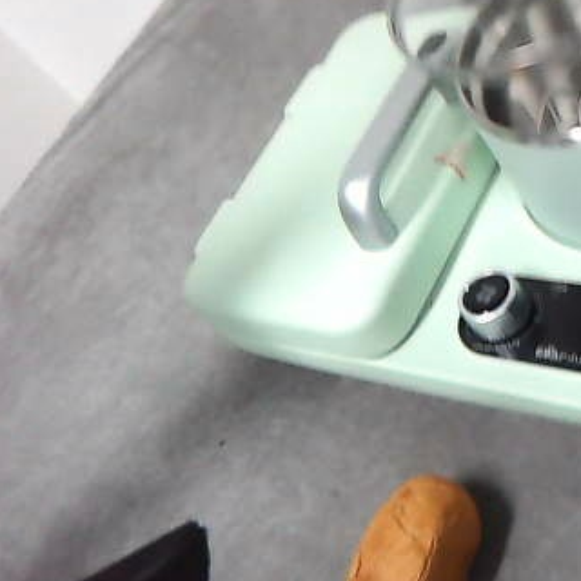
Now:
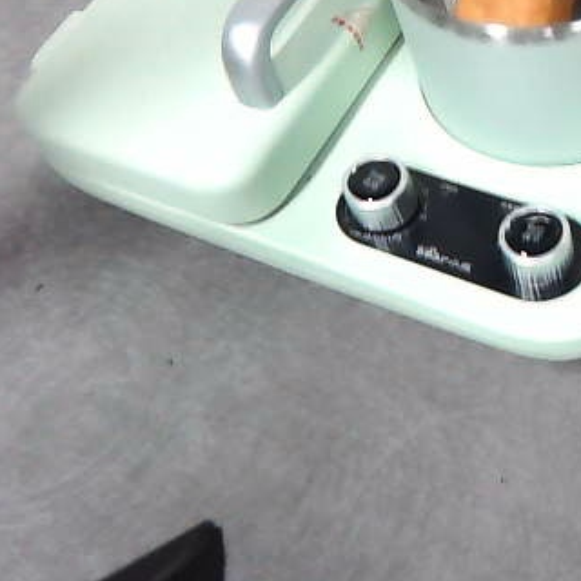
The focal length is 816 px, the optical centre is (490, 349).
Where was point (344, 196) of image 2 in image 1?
[462, 314]
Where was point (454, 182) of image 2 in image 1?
[563, 282]
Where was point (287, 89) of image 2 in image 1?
[401, 228]
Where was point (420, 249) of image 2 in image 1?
[539, 350]
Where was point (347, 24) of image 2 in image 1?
[448, 160]
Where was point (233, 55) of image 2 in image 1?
[349, 209]
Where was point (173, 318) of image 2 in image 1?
[334, 453]
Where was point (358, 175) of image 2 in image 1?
[471, 292]
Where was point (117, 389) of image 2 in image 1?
[293, 526]
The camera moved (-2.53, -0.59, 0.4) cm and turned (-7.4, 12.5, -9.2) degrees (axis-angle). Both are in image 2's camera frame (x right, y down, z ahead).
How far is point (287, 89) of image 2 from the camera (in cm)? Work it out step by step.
Same point in image 1: (401, 228)
Lens distortion: small
Without the rotation = (401, 228) rotated by (7.4, -12.5, 9.2) degrees = (240, 80)
Parallax in x = 240 − 287 = -47 px
Pixels from centre = 240 − 490 = -250 px
Depth = (focal length × move right − pixels from centre × move ahead) / parallax = (816 × (-2.53) − (-250) × 0.4) / (-47) = (-2064.48 − (-100)) / (-47) = -1964.48 / (-47) = 41.8 cm
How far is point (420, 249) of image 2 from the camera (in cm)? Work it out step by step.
Same point in image 1: (539, 350)
Lens distortion: small
Without the rotation = (539, 350) rotated by (7.4, -12.5, 9.2) degrees = (368, 237)
Parallax in x = 368 − 420 = -52 px
Pixels from centre = 368 − 490 = -122 px
Depth = (focal length × move right − pixels from centre × move ahead) / parallax = (816 × (-2.53) − (-122) × 0.4) / (-52) = (-2064.48 − (-48.8)) / (-52) = -2015.68 / (-52) = 38.8 cm
